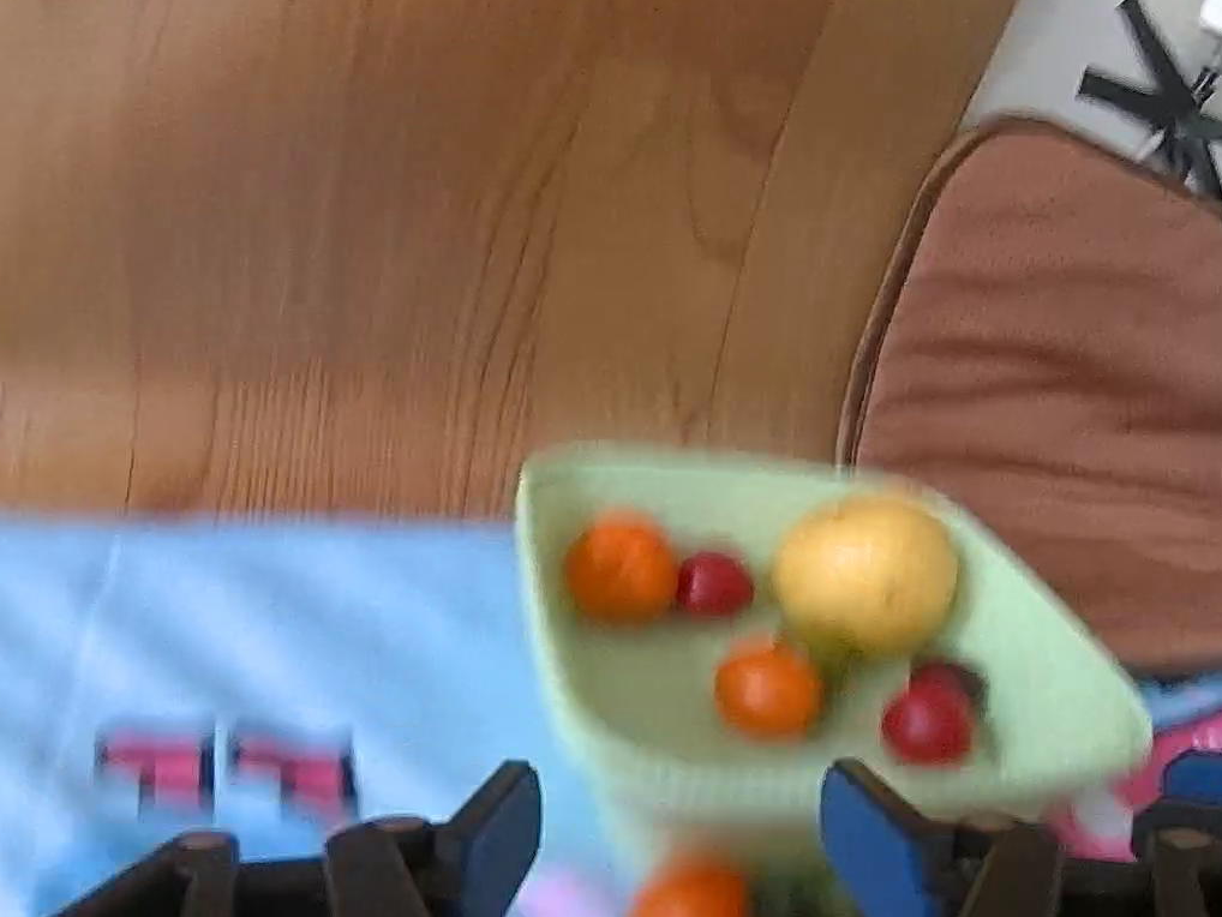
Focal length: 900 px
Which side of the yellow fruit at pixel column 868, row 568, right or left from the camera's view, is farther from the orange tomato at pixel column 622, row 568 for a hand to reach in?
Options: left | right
right
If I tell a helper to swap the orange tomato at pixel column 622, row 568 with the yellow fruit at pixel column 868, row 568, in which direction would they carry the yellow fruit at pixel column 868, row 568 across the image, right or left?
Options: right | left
left
